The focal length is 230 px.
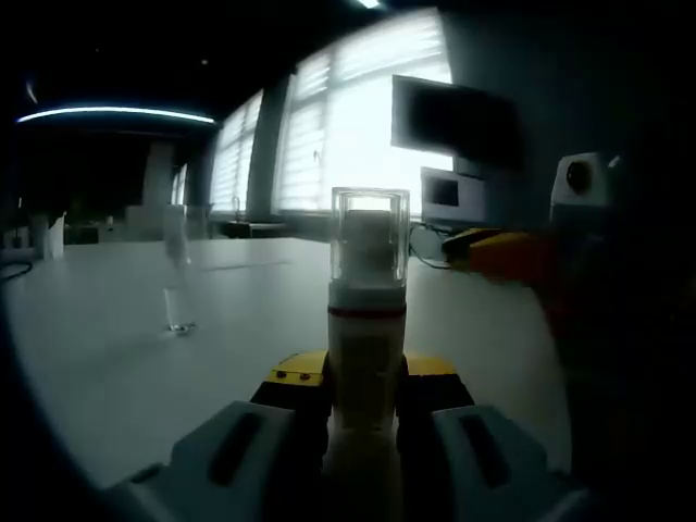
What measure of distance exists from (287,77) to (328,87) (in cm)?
87.0

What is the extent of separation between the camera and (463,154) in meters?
0.834

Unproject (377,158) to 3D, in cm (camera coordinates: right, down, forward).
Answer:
(14.9, -66.5, 151.4)

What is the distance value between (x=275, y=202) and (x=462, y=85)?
197.3 cm

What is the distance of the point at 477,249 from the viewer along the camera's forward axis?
102 millimetres

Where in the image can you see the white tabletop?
[141,347]

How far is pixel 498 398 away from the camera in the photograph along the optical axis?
0.112m

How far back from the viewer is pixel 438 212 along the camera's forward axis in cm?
89.9

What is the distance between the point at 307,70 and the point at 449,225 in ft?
7.934

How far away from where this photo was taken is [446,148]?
0.836 meters

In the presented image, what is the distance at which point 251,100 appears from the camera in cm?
264.3

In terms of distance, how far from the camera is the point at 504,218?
0.928 meters

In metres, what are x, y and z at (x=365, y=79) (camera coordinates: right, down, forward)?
(0.078, -1.445, 1.528)

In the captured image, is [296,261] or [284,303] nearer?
[284,303]

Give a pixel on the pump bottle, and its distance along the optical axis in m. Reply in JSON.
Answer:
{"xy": [367, 347], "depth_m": 0.081}

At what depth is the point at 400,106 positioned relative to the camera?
2.695ft

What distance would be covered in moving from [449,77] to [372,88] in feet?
2.095

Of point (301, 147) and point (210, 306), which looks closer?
point (210, 306)

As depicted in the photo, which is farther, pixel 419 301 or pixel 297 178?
pixel 297 178
